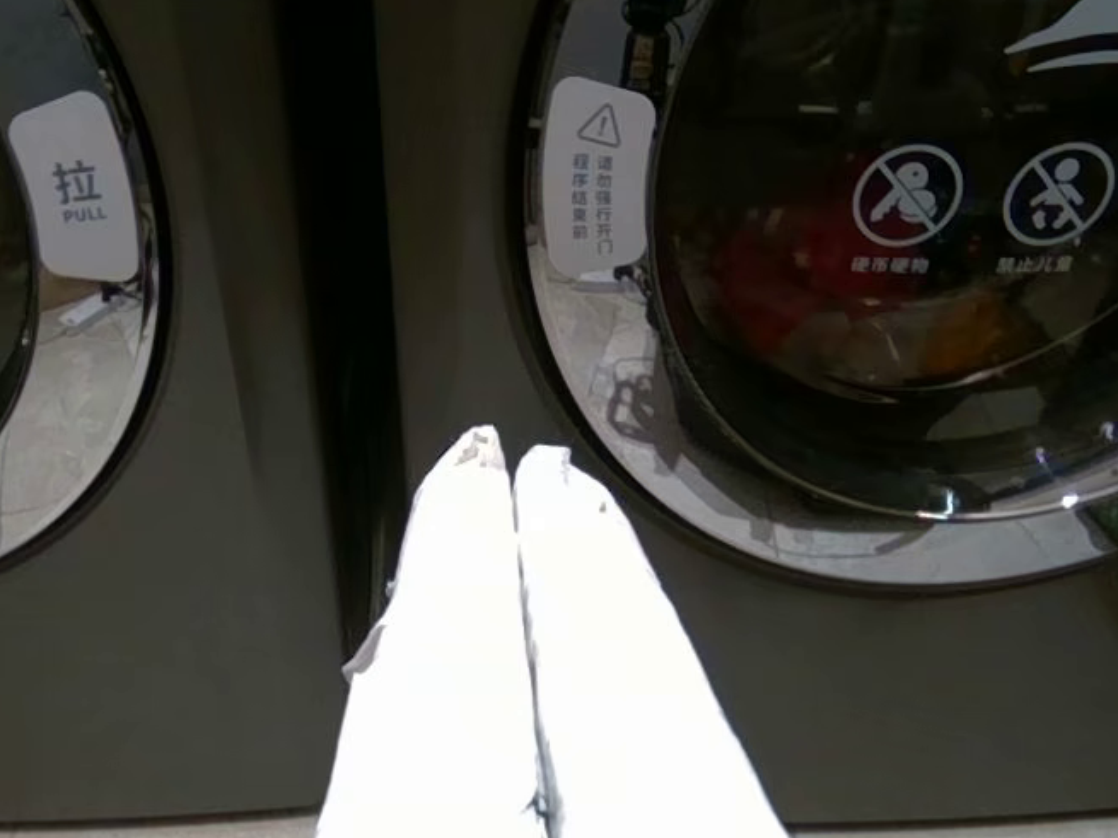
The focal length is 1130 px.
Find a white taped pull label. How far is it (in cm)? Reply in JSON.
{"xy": [601, 120], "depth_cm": 55.9}
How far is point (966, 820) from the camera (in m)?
0.947
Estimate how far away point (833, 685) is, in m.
0.819
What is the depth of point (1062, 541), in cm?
71.5
